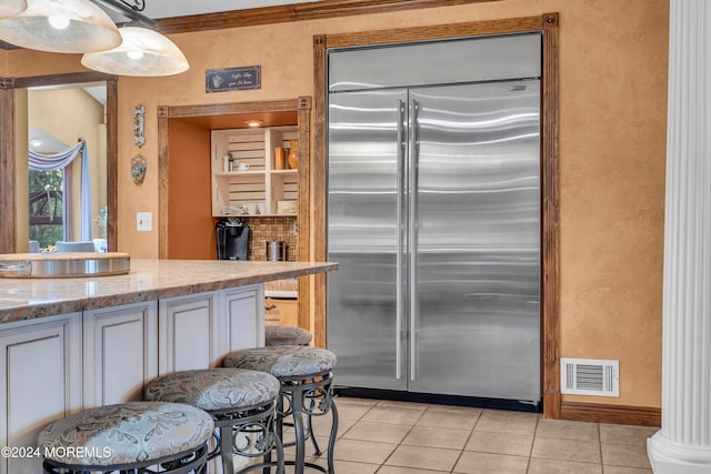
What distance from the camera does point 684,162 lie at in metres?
2.80

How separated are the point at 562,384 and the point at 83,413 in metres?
2.88

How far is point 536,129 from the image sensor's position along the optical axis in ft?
12.4

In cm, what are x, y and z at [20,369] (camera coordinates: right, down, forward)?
(-85, 34, 161)

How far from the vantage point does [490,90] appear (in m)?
3.87

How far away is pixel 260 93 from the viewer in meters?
4.39

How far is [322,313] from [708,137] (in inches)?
97.0

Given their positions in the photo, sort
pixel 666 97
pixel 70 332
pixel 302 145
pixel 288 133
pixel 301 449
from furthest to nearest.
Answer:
pixel 288 133 → pixel 302 145 → pixel 666 97 → pixel 301 449 → pixel 70 332

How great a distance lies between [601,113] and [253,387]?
2742 millimetres

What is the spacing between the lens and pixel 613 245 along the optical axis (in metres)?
3.68

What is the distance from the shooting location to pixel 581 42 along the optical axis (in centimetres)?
374

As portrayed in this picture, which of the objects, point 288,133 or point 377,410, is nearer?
point 377,410

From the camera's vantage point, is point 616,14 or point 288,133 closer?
point 616,14

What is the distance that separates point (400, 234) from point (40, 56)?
316 cm

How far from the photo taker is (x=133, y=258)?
4641mm

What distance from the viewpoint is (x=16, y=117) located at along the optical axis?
5.02 m

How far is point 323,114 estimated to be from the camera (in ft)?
13.9

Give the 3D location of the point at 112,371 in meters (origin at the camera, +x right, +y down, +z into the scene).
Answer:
(-0.75, 0.42, 1.96)

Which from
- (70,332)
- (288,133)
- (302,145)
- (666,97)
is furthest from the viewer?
(288,133)

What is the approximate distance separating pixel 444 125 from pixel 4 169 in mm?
3461

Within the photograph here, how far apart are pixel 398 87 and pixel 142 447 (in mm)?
3074

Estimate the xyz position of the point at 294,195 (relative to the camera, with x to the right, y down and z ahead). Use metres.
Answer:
(-0.50, -0.34, 5.24)
